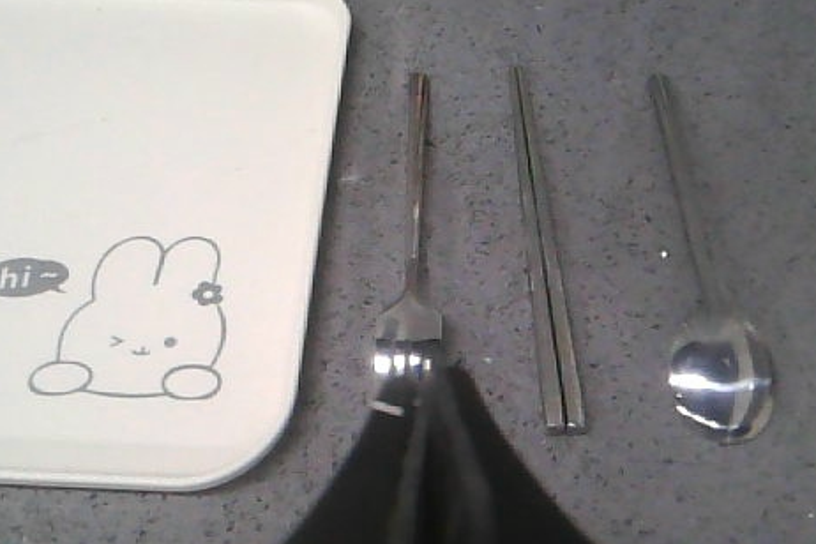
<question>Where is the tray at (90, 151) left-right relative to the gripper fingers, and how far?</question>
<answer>6 inches left</answer>
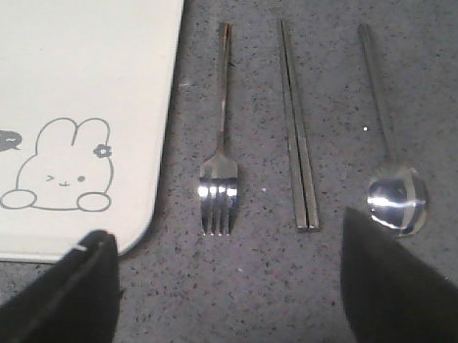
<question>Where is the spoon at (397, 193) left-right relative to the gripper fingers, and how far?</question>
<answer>4 inches right</answer>
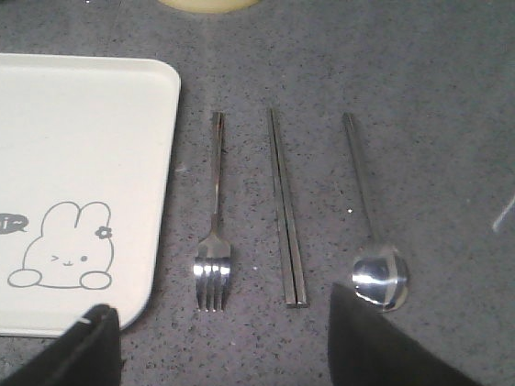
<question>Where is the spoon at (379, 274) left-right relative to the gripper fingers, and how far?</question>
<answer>4 inches right</answer>
